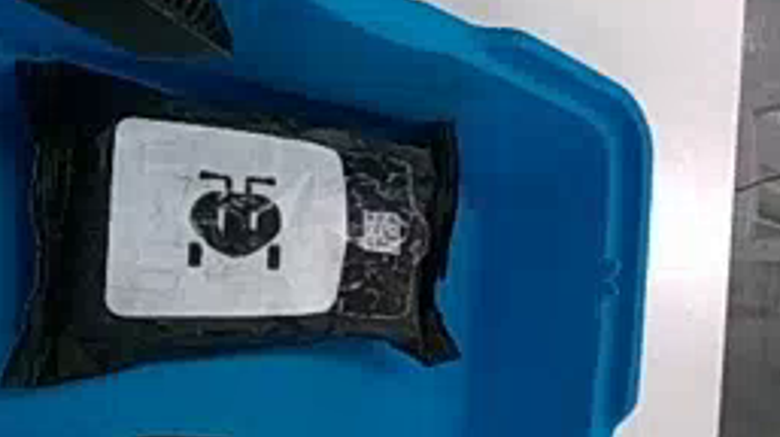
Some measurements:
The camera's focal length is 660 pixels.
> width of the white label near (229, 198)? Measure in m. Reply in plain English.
For the white label near (229, 198), the width is 0.070m.
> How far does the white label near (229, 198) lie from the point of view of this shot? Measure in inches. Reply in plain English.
The estimated depth of the white label near (229, 198) from the camera is 7.7in.
